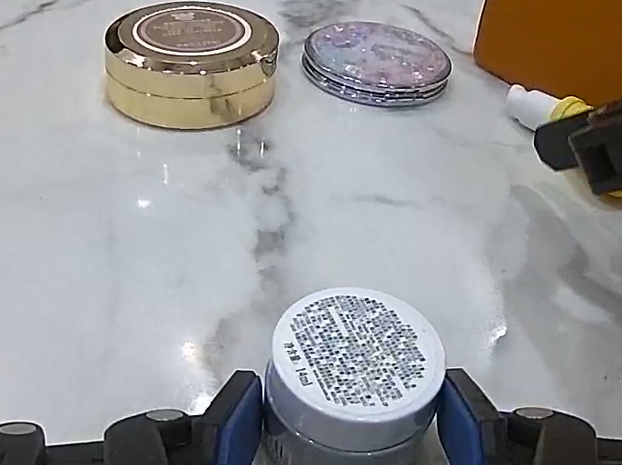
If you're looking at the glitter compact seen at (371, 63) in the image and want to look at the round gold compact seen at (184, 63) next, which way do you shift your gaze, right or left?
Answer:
left
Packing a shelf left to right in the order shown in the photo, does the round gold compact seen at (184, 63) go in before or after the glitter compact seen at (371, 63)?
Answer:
before
